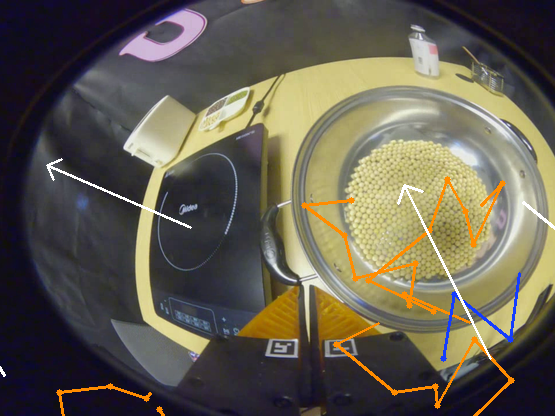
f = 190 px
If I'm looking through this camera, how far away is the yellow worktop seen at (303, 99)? 32.5 centimetres.
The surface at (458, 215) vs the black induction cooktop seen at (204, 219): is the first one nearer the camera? yes
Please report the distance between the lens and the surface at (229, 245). That's 20.3 centimetres.
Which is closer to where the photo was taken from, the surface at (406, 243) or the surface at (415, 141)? The surface at (406, 243) is nearer the lens.
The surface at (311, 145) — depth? Approximately 18.0 centimetres.
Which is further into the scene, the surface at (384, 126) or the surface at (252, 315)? I'd go with the surface at (384, 126).
